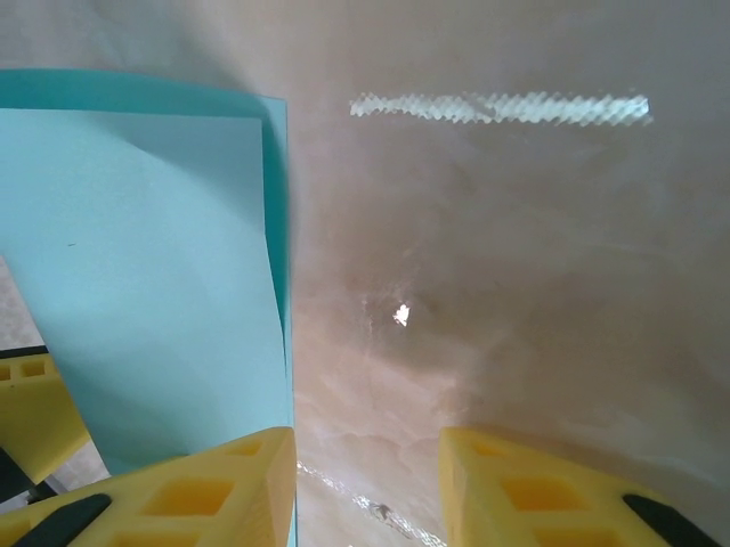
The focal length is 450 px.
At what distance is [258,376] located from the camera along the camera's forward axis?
0.411 ft

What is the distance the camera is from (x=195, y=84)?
103 millimetres

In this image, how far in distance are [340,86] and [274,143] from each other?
0.022m

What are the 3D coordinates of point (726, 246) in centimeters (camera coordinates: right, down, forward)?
(4.7, -0.4, 5.7)

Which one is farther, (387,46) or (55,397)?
(55,397)

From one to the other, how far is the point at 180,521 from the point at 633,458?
72mm

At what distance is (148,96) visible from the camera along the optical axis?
4.44 inches

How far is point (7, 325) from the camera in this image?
0.971 ft

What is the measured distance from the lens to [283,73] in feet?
0.287

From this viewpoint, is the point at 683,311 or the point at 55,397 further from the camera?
the point at 55,397

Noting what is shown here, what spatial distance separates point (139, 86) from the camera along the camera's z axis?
0.113 m

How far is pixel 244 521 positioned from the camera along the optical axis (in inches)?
2.34

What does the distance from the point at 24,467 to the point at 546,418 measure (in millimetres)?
190

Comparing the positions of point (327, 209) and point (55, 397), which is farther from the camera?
point (55, 397)

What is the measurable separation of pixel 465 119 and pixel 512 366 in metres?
0.045

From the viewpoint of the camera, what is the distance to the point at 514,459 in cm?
7.4

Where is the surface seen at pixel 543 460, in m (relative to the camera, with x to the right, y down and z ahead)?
(0.029, 0.030, 0.074)

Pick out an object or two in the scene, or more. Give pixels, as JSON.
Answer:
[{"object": "sheet", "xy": [137, 274]}]
